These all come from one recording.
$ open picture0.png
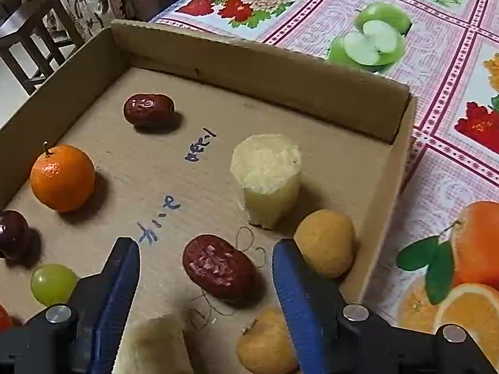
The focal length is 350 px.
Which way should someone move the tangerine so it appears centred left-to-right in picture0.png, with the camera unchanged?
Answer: Right.
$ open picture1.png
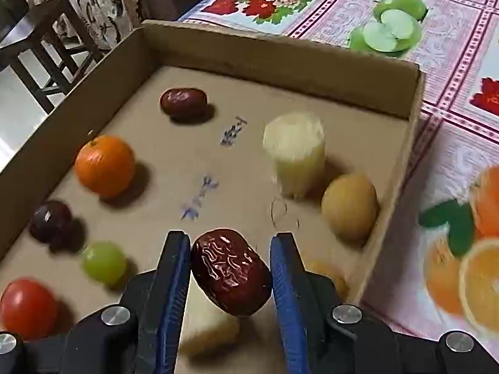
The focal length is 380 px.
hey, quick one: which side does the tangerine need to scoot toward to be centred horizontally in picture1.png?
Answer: Right.
